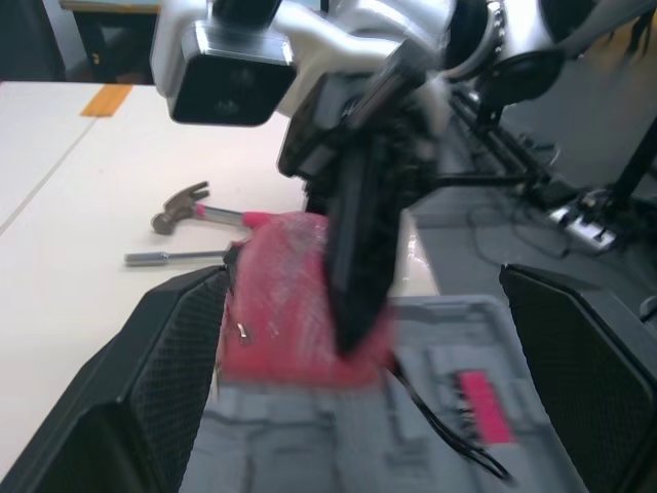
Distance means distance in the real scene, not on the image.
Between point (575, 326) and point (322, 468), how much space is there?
0.189 meters

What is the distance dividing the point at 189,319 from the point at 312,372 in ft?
0.187

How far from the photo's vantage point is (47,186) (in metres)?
0.422

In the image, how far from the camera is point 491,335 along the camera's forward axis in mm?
291

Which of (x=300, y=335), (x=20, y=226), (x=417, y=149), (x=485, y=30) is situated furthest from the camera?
(x=20, y=226)

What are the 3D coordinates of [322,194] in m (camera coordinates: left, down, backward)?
(0.004, -0.023, -0.188)

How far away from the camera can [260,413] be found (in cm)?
24.1

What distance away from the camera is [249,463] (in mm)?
219

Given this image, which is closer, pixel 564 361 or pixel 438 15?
pixel 564 361

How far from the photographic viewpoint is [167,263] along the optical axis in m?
0.346

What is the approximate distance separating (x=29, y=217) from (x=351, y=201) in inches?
15.08

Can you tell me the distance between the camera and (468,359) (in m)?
0.271

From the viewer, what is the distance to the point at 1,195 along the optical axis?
40.6 cm

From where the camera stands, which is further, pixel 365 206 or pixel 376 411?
pixel 376 411

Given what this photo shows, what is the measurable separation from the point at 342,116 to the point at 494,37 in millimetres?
147

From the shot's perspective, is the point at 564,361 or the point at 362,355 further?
the point at 362,355

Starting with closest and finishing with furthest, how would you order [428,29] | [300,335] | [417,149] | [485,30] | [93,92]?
[300,335], [417,149], [428,29], [485,30], [93,92]

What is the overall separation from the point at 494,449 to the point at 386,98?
0.198 m

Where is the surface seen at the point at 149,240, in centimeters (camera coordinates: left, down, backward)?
(16.5, -0.4, -36.6)

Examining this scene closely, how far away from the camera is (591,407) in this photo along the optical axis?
0.068 meters

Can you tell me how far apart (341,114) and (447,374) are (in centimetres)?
18.5

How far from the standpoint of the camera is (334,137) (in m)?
0.157

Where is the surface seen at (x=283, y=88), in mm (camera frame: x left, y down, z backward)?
(18, -60, -155)
